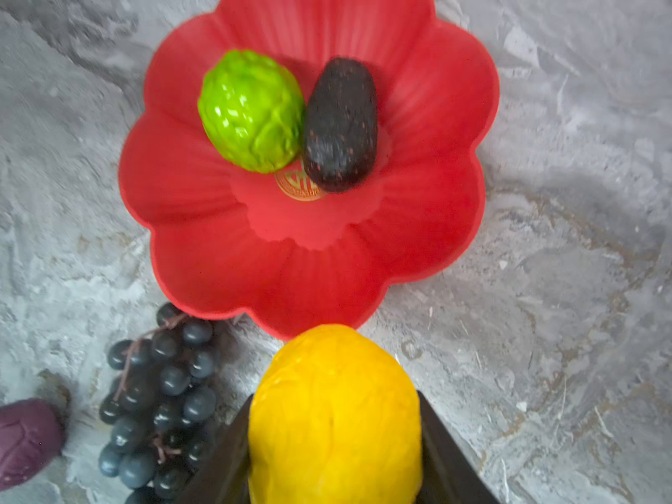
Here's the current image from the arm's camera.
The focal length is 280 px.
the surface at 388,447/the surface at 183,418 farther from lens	the surface at 183,418
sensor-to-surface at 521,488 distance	18.2 cm
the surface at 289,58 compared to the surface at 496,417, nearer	the surface at 496,417
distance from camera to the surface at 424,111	20.1 cm
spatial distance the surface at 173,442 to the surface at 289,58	27.4 cm
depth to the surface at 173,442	17.9 cm
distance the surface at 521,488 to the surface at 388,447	18.6 cm
